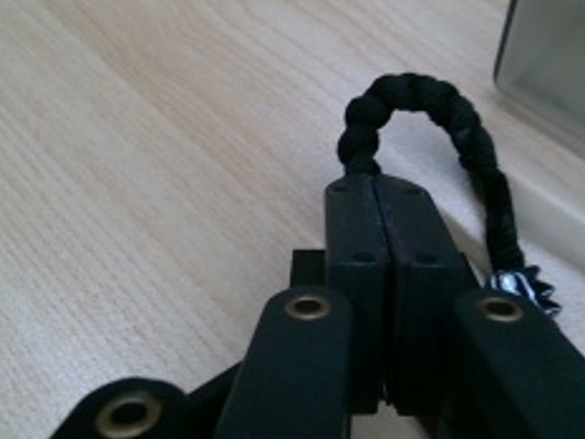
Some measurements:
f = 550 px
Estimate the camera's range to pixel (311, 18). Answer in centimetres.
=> Around 16.0cm.
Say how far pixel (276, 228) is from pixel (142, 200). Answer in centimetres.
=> Estimated: 3.5cm.
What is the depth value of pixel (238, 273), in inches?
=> 4.9in or so.
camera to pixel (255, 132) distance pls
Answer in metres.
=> It's about 0.143m away.
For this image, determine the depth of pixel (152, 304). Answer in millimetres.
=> It's roughly 124mm from the lens.
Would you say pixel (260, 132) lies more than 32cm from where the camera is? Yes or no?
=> No.
